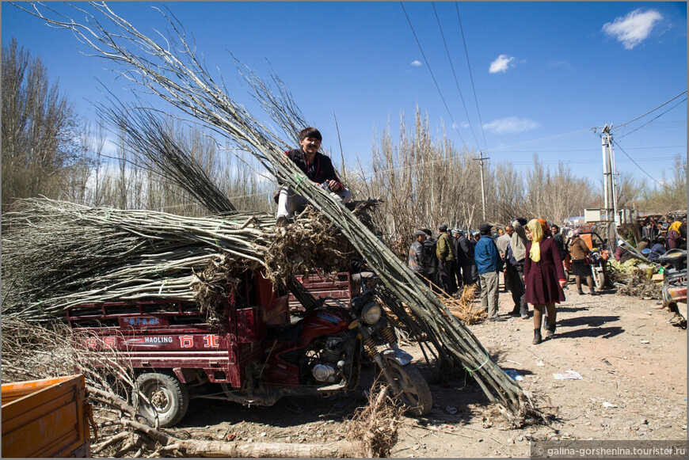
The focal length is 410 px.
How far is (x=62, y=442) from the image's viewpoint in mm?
2574

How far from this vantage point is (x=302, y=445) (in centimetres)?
320

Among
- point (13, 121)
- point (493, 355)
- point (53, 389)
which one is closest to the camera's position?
point (53, 389)

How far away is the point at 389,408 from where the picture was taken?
338 centimetres

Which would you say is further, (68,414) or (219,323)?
(219,323)

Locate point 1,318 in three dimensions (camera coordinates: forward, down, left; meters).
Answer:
(4.47, 0.98, 3.78)

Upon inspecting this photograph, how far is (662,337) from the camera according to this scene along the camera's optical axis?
227 inches

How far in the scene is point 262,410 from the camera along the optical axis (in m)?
4.38

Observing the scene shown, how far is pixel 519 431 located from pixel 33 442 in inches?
135

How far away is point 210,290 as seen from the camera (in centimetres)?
366

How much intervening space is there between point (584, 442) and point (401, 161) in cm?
981

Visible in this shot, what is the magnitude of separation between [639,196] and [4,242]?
181 ft

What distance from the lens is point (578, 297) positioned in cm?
945

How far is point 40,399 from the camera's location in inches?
95.3

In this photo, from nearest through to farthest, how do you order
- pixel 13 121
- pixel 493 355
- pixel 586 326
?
pixel 493 355 → pixel 586 326 → pixel 13 121

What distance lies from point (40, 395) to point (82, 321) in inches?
82.0

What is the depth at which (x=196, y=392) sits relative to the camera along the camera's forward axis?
13.7 feet

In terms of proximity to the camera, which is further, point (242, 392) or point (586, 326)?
point (586, 326)

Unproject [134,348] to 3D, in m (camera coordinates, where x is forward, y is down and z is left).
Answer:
(4.11, 1.20, 2.13)

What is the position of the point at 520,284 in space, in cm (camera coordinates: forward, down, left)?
(801, 108, -348)

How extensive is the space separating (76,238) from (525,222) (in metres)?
6.90

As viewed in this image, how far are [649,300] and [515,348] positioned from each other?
4729 millimetres

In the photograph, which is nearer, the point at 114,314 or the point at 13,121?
the point at 114,314
